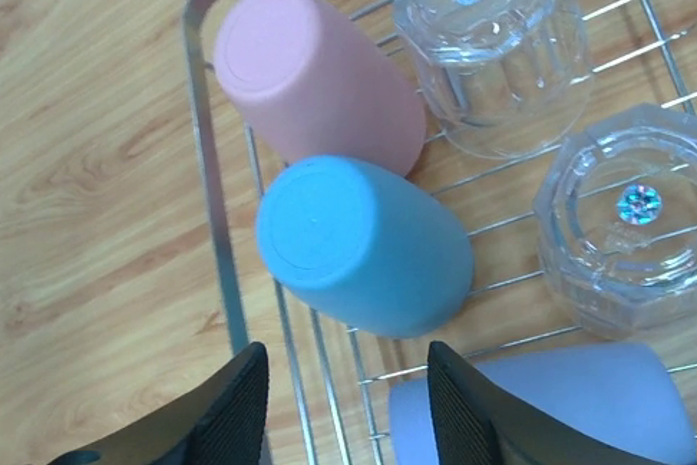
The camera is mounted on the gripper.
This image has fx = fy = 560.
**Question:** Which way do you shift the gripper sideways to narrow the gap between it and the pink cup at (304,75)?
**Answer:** Left.

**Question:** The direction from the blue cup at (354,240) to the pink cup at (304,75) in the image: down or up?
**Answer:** Up.

